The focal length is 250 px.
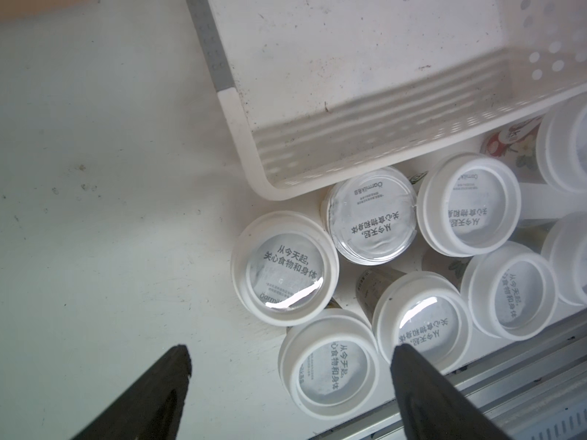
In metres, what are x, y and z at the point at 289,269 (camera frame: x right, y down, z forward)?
(-0.003, 0.031, 0.164)

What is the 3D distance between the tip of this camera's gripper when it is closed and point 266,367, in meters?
0.171

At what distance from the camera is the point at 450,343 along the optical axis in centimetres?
18.5

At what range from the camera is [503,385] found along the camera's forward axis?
0.947ft

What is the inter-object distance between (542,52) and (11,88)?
1.430 ft

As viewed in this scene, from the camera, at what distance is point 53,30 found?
0.187 metres

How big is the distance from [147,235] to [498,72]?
14.36 inches

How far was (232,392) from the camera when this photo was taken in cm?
23.9

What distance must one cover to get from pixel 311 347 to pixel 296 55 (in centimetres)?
21.8

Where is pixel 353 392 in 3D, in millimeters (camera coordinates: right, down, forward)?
(42, 113, 175)

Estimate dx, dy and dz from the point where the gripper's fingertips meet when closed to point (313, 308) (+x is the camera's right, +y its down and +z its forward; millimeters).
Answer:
(13, 5, 65)

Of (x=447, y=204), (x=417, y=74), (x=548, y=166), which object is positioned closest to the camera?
(x=447, y=204)

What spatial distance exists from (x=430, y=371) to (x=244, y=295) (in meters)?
0.106

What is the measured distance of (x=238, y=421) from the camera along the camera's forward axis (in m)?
0.243

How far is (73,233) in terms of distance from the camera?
0.204 m

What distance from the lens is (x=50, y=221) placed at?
0.659ft

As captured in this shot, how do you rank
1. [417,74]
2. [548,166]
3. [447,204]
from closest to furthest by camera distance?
[447,204] < [548,166] < [417,74]

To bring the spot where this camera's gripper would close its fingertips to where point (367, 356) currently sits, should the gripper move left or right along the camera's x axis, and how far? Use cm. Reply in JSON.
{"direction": "right", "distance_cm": 5.0}

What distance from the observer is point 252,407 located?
0.244 m

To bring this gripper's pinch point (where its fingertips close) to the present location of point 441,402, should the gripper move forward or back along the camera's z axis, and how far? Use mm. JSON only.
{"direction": "back", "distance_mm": 29}

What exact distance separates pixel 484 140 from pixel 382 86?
12.0 centimetres

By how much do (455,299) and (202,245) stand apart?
0.665 feet

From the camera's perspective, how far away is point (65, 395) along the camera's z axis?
0.216 metres

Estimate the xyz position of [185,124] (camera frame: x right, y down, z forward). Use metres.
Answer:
(-0.092, -0.076, 0.208)

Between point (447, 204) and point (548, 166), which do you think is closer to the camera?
point (447, 204)

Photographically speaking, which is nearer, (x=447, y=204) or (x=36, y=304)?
(x=447, y=204)

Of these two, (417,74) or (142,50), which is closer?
(142,50)
